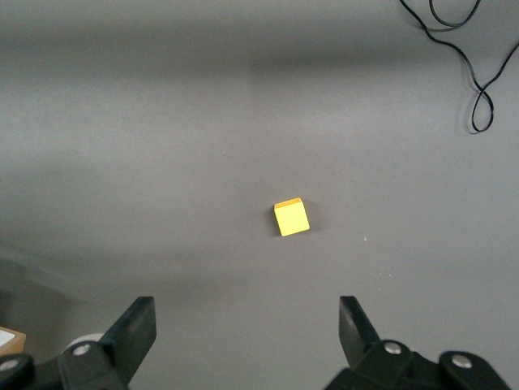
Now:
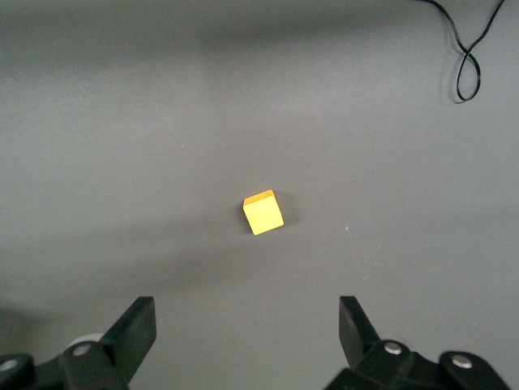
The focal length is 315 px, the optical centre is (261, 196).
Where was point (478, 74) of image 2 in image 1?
[492, 110]
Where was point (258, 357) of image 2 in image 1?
[272, 357]
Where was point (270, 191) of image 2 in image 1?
[298, 198]
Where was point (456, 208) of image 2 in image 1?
[468, 229]
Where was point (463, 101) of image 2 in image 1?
[477, 132]
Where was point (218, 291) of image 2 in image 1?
[242, 288]
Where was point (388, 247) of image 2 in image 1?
[402, 260]
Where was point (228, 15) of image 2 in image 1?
[275, 44]
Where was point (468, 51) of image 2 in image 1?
[483, 89]
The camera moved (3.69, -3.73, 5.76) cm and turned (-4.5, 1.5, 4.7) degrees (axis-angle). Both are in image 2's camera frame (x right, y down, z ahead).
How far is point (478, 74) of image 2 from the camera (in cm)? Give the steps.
Same point in image 1: (492, 110)
Lens distortion: small
Without the rotation = (492, 110) rotated by (4.5, -1.5, -4.7) degrees = (477, 66)
Disparity in y = 66 - 74 = -8 px, too small to triangulate
Depth by eye ~ 49.5 cm
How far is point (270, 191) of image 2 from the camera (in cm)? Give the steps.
Same point in image 1: (298, 198)
Lens distortion: small
Without the rotation = (298, 198) rotated by (4.5, -1.5, -4.7) degrees = (289, 171)
Disparity in y = 171 - 191 = -20 px
Pixels from centre = 171 - 196 = -25 px
Depth = (focal length * move down - pixels from centre * move ahead) / disparity = (315 * (-3.73) - (-25) * 5.76) / (-20) = (-1174.95 - (-144)) / (-20) = -1030.95 / (-20) = 51.5 cm
